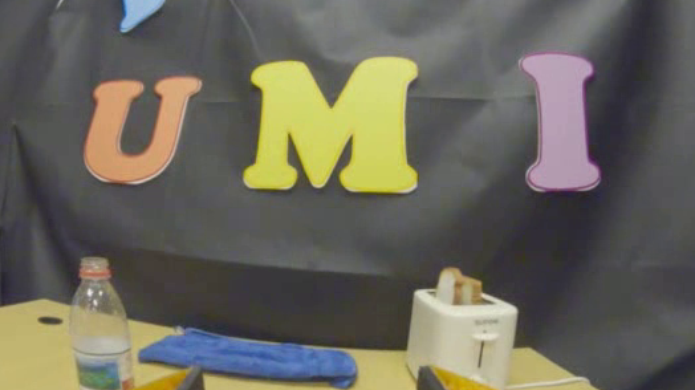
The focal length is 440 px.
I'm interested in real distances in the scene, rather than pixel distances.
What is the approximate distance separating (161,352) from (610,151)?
0.899 metres

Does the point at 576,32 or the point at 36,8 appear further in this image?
the point at 36,8

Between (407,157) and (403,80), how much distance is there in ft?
0.591

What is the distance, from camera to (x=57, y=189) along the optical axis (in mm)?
887

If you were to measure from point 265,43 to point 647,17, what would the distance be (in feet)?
2.946

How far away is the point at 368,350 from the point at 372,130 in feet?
1.585

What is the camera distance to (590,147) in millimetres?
699

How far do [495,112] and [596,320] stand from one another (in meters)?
0.496

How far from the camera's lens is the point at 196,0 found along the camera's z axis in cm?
96.0

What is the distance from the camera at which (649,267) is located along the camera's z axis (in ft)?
2.136

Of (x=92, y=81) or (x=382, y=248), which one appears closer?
(x=382, y=248)

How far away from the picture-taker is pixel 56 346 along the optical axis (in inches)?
21.96

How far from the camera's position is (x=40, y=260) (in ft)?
2.900

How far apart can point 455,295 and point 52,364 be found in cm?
64.5

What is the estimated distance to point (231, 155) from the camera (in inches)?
33.49

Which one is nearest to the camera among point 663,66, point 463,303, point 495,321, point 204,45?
point 495,321

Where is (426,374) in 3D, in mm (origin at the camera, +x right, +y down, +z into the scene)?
(30, 74, 139)

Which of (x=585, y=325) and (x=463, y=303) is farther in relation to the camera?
(x=585, y=325)

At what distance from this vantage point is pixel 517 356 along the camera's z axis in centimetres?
71.2

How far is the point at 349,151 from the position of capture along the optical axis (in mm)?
815

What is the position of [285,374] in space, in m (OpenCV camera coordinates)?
(-0.091, 0.314, 0.591)

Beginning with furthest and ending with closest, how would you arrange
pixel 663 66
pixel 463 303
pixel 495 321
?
1. pixel 663 66
2. pixel 463 303
3. pixel 495 321

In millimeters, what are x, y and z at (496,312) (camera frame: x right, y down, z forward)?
(204, 180, 529)
